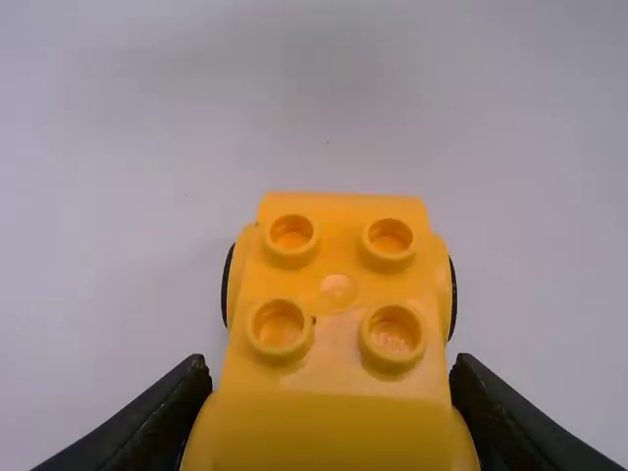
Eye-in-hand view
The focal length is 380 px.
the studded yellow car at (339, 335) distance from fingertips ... 4.0 cm
